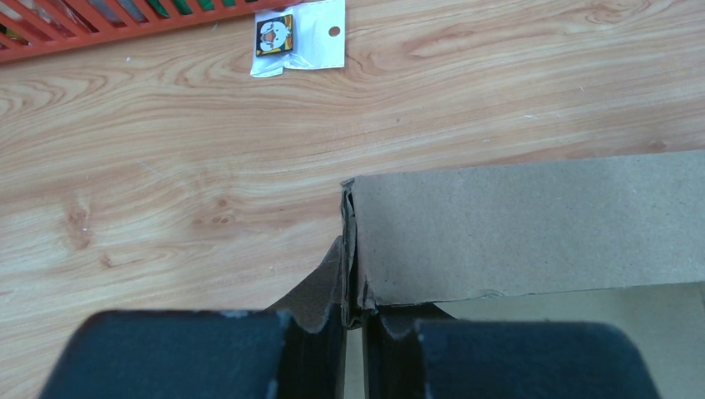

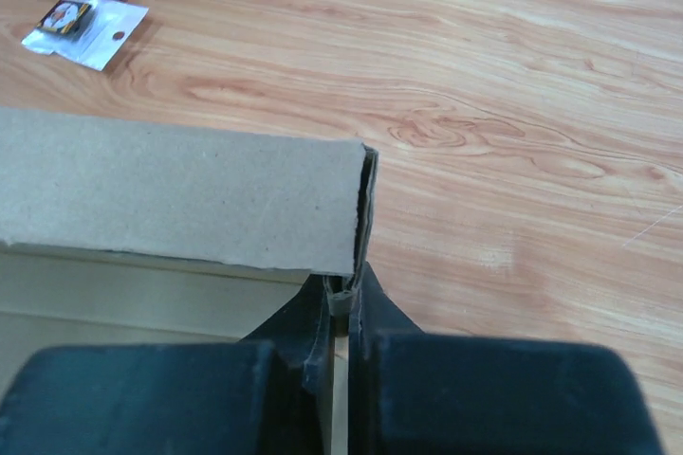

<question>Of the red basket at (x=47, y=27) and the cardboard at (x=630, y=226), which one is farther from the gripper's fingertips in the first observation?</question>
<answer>The red basket</answer>
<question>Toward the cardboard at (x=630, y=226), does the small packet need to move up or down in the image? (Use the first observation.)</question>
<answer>Down</answer>
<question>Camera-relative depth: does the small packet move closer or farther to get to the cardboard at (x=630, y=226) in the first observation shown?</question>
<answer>Closer</answer>
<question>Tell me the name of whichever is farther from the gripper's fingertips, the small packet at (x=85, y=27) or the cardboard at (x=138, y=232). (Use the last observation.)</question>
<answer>The small packet</answer>
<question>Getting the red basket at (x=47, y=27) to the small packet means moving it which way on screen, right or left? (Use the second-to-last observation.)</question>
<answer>Right</answer>
